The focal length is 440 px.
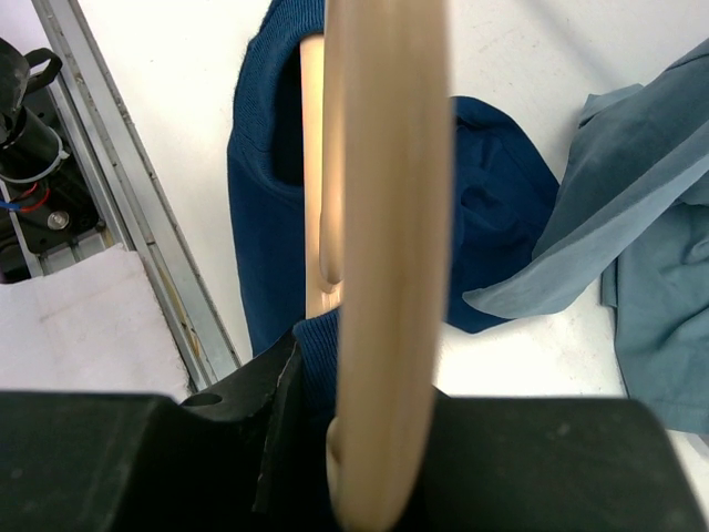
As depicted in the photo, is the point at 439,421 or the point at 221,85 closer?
the point at 439,421

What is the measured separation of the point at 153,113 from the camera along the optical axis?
45.7 cm

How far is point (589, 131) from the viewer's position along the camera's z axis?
0.330 meters

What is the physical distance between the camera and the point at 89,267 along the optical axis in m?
0.401

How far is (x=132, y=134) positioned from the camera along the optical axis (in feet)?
1.503

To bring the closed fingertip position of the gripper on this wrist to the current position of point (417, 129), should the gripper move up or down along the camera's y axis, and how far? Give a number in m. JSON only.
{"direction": "up", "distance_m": 0.034}

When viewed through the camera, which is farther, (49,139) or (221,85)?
(221,85)

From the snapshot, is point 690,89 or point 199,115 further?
point 199,115

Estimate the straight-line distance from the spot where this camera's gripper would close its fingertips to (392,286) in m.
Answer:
0.097

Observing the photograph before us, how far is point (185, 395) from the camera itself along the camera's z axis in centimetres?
36.6

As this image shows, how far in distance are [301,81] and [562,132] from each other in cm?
42.0

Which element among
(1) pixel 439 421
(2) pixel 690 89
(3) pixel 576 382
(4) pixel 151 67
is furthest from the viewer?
(4) pixel 151 67

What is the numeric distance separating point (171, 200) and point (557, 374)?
0.395 meters

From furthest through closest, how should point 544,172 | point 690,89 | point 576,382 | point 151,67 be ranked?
1. point 151,67
2. point 544,172
3. point 576,382
4. point 690,89

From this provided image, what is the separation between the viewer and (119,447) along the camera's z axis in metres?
0.031

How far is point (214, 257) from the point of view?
0.406 m

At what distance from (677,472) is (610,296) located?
41.5 cm

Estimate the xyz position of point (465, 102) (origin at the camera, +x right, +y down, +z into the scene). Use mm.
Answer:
(115, -176, 447)

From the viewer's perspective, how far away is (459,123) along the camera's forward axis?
445mm

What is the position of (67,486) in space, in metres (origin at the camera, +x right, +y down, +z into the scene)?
(-0.020, 0.015, 0.029)

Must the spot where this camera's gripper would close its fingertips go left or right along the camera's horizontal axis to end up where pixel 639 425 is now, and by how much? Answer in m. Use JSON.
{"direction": "right", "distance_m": 0.028}

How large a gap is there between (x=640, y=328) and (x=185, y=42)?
1.810 ft

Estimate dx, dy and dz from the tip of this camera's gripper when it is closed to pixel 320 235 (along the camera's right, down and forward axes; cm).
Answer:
(-0.2, -2.6, -4.4)

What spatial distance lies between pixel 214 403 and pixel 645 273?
0.426 m

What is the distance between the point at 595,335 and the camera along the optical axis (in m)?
0.388

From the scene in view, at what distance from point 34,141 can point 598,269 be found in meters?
0.471

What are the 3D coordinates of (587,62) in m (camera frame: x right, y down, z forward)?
(0.264, -0.238, 0.485)
